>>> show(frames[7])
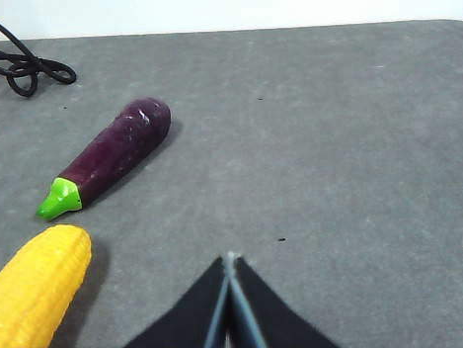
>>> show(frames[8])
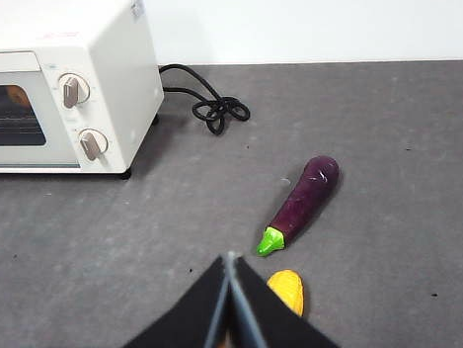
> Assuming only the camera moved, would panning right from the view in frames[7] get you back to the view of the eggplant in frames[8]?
no
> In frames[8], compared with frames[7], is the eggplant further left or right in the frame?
right
